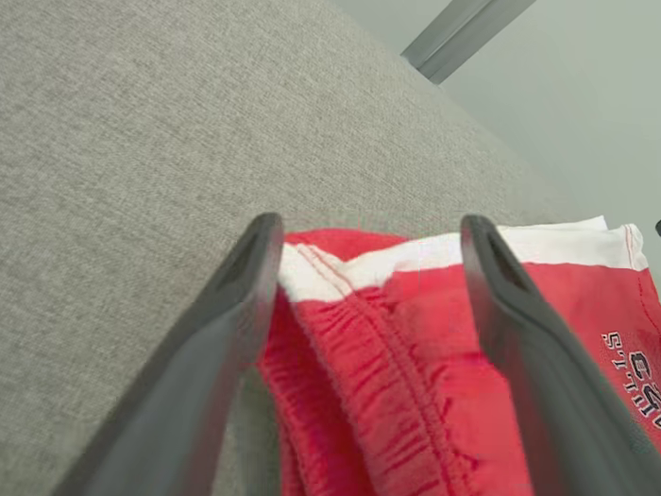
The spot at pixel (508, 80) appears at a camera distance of 620 mm.
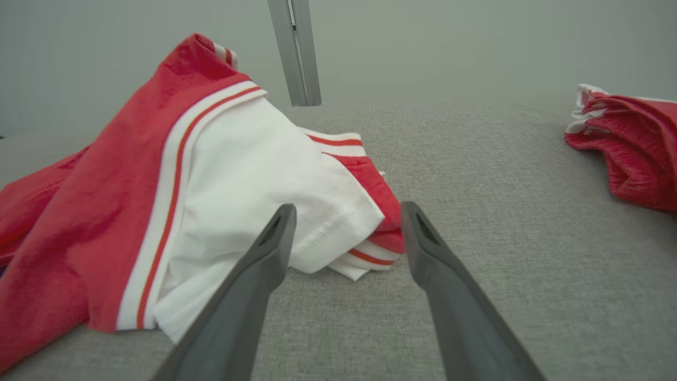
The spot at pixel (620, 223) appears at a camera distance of 155 mm.
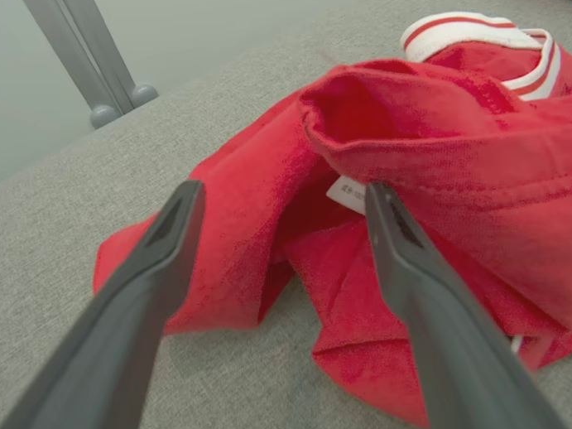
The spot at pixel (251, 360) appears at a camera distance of 172 mm.
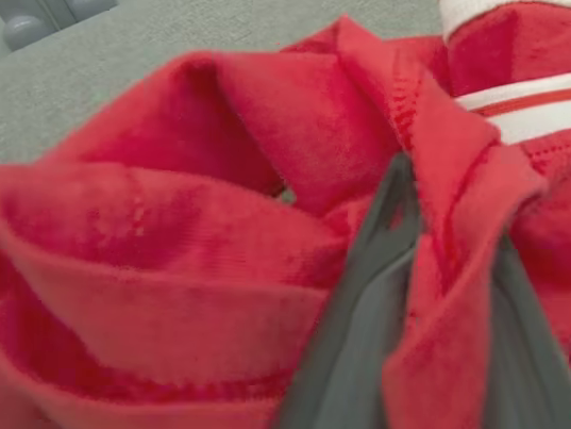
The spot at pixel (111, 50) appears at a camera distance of 271 mm.
